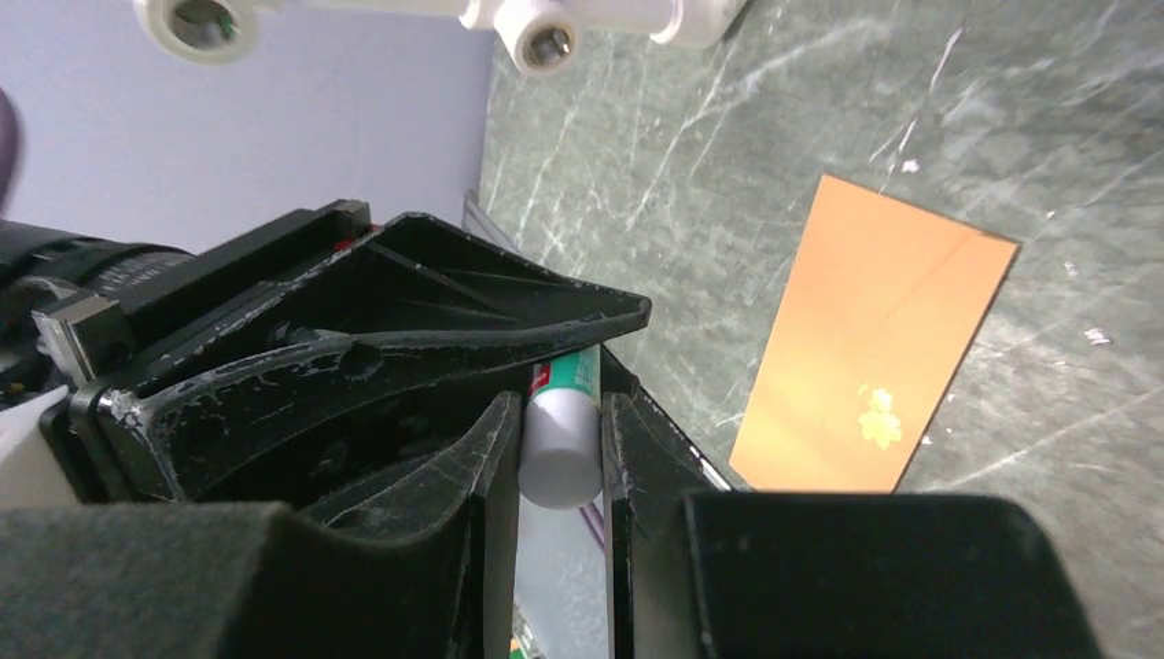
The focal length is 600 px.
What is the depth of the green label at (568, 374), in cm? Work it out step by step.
Real span ≈ 1.7 cm
Opposite edges: (534, 374), (599, 374)
Span in the image = 599 - 534 = 65 px
Distance = focal length × real span / span in the image = 600 × 1.7 / 65 = 15.7 cm
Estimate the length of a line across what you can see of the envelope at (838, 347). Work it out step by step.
Real span ≈ 10.8 cm
Opposite edges: (775, 325), (946, 386)
Span in the image = √((946 - 775)² + (386 - 325)²) = 182 px
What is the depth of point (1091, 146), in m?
0.238
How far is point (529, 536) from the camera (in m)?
0.792
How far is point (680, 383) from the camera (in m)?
0.483
